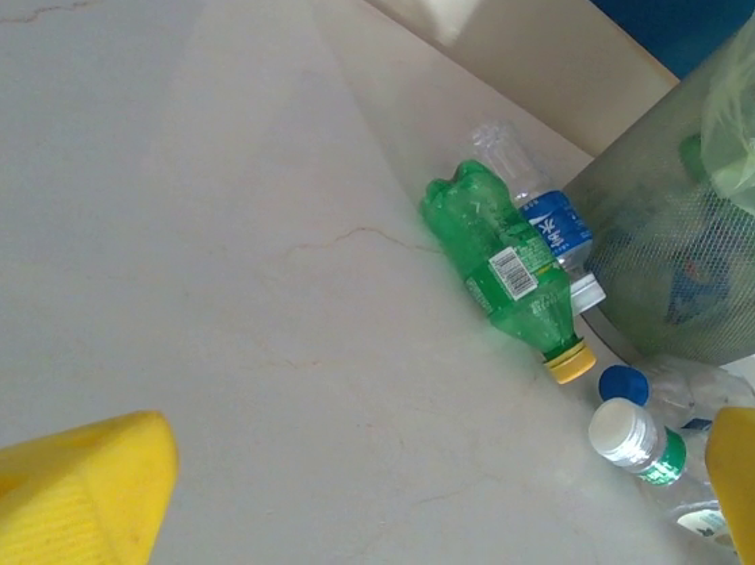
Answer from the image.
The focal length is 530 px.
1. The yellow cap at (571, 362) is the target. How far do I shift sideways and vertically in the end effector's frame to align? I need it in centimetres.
Move the gripper 8.7 centimetres right and 14.6 centimetres down.
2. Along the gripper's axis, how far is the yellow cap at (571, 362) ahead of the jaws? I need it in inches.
I'd say 8.0 inches.
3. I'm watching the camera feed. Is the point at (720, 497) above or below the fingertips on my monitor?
In the 2D image, the point at (720, 497) is below the fingertips.
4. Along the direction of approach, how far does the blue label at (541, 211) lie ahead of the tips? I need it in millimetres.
About 293 millimetres, forward only.
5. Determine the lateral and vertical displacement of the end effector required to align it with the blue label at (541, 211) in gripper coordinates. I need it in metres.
Move 0.077 metres right and 0.078 metres down.
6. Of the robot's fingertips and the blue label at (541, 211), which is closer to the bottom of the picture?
The robot's fingertips are nearer the bottom of the picture than the blue label at (541, 211).
